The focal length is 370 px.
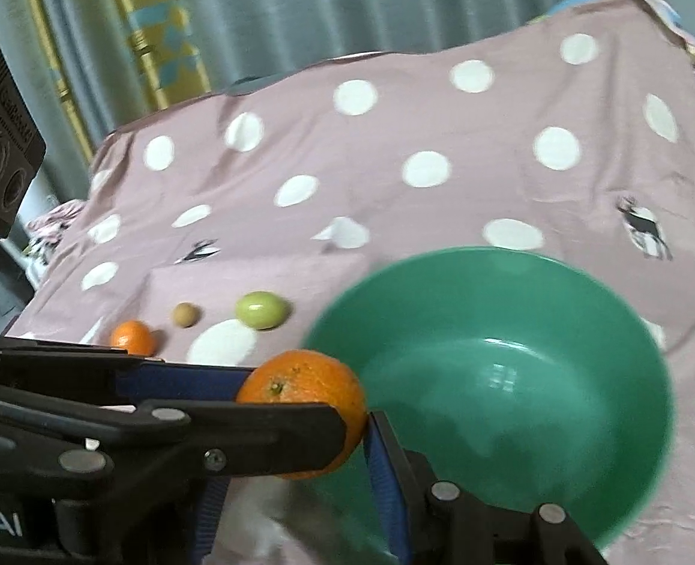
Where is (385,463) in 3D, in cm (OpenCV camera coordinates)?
(1.1, 4.6, 8.7)

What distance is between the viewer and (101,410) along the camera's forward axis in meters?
0.058

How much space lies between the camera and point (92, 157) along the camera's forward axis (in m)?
0.998

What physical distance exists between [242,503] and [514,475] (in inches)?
6.34

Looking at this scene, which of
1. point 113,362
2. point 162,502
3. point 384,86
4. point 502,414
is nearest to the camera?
point 162,502

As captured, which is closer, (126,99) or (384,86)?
(384,86)

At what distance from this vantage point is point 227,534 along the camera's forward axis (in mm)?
157

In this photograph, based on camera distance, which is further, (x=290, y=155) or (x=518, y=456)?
(x=290, y=155)

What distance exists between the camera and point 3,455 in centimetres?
3.0

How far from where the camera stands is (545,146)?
17.67 inches

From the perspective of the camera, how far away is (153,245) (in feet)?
1.807

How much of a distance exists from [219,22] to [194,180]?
1.849 ft

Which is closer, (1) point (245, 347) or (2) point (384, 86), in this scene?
(1) point (245, 347)

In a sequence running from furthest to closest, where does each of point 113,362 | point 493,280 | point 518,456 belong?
1. point 493,280
2. point 518,456
3. point 113,362

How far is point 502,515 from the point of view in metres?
0.065

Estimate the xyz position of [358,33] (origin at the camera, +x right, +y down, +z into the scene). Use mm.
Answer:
(50, -690, 848)

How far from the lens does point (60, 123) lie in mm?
931

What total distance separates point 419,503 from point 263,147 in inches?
24.78

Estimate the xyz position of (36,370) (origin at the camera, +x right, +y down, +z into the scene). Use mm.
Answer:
(-103, 26, 87)

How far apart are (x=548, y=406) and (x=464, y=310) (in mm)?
95

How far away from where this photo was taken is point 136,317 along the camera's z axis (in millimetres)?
377

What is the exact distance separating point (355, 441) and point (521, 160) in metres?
0.492

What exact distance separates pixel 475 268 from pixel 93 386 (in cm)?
24.1
